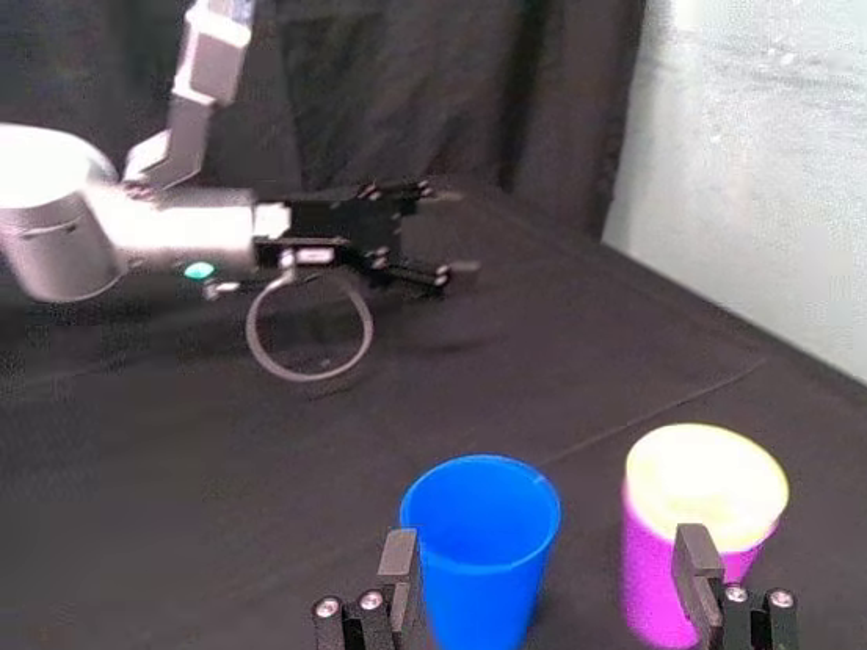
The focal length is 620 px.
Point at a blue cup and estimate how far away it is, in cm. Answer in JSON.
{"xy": [482, 512], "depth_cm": 29.0}
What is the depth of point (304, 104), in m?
0.759
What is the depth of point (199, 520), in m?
0.348
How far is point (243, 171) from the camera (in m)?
0.768
